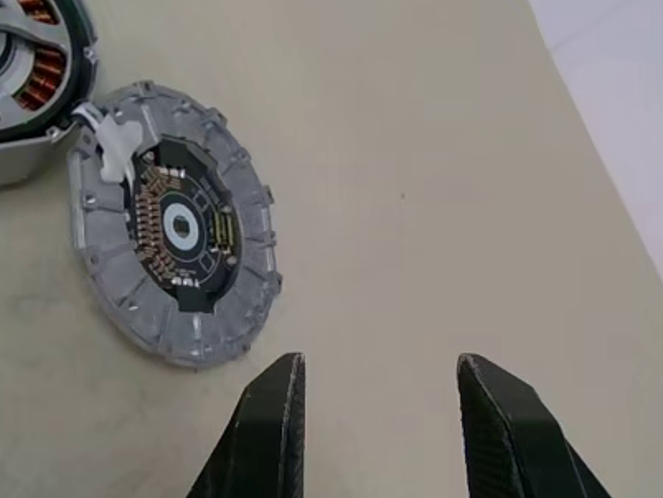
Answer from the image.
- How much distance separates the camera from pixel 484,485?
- 8 cm
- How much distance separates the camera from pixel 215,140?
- 22 cm
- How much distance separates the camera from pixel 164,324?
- 18 cm
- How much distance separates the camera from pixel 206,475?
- 7 cm
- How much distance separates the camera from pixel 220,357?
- 19 cm
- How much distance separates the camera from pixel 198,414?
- 19 cm
